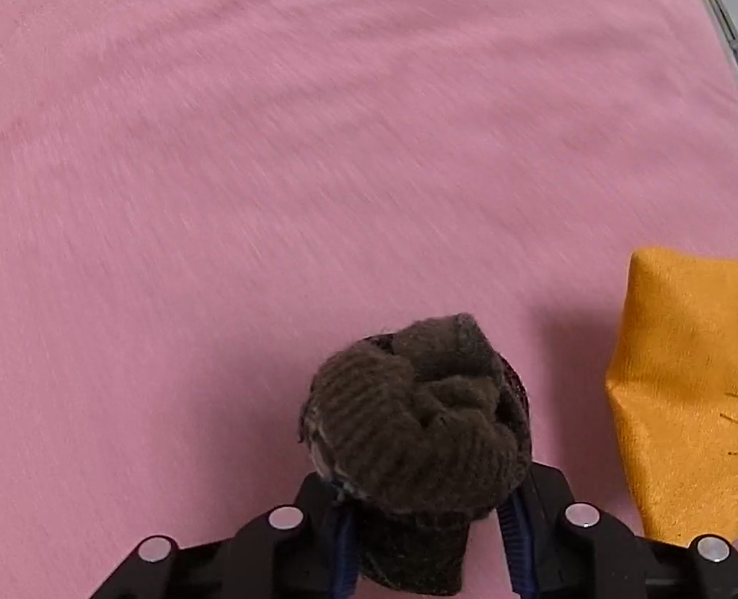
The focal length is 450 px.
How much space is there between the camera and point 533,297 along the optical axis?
8.39 inches

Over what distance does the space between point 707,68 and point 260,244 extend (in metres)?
0.43

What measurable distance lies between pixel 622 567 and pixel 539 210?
0.645ft

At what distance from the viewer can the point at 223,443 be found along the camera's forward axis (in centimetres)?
17.7

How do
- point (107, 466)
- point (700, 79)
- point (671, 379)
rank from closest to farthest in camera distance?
point (671, 379)
point (107, 466)
point (700, 79)

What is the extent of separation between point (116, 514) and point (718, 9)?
6.720 ft

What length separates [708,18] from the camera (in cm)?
32.1

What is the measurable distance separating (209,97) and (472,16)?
0.549 ft

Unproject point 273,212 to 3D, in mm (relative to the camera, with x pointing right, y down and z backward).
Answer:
(-44, -39, -196)

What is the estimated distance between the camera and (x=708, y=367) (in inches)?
4.87

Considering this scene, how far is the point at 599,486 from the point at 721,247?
0.21 m

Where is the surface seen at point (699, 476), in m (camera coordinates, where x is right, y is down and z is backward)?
(0.120, 0.065, -0.120)

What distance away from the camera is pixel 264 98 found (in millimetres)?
203

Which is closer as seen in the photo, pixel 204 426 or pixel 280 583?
pixel 280 583

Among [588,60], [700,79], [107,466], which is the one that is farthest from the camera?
[700,79]

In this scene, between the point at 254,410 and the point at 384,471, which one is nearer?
the point at 384,471

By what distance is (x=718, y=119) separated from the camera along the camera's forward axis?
0.928 feet

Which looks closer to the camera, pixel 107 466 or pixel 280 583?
pixel 280 583

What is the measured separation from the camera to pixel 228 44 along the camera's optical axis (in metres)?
0.20

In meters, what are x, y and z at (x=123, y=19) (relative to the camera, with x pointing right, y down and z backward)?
(-0.153, -0.166, -0.195)

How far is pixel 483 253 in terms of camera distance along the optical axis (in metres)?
0.21

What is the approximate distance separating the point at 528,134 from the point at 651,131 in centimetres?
11.4

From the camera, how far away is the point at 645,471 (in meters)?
0.13
